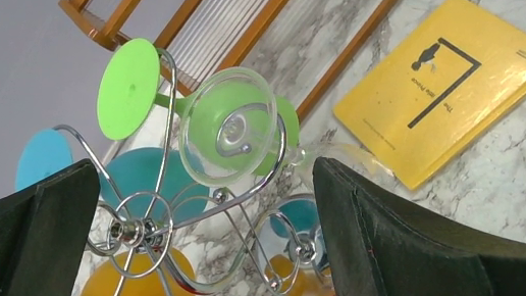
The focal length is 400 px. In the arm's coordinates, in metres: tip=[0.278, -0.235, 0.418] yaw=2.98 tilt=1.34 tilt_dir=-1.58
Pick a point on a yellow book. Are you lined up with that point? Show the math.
Yellow book: at (464, 65)
Where the gripper would land if lowered straight down: (401, 250)
Offset right in the image ~ 0.110 m
Offset up in the image ~ 0.202 m
Image right, in the arm's axes = (cos(yaw), sin(yaw)) = (cos(2.98), sin(2.98)) = (-0.987, 0.161)
Image up, in the arm's axes = (-sin(yaw), cos(yaw)) = (-0.161, -0.987)
Move = offset right * image right + offset up * image up = 0.110 * (-0.987, 0.161) + 0.202 * (-0.161, -0.987) = (-0.141, -0.182) m
Target = tip + move = (0.278, -0.235) + (-0.141, -0.182) = (0.137, -0.417) m
Distance to move = sqrt((-0.141)**2 + (-0.182)**2) = 0.230 m
Lined up (within 0.02 m)? 0.230 >= 0.02, so no
